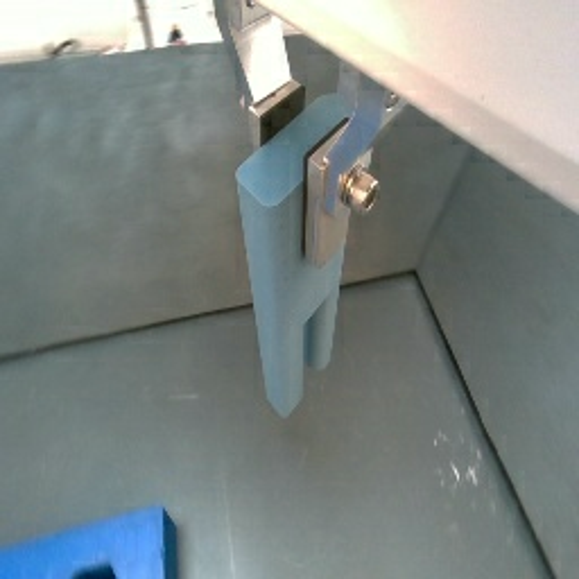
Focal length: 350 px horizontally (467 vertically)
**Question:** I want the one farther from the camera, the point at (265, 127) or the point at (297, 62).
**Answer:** The point at (297, 62).

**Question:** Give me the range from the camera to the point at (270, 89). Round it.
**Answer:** Approx. 5 inches.

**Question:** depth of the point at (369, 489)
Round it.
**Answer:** Approx. 12 inches.

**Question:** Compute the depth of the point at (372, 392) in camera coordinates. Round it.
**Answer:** Approx. 14 inches.

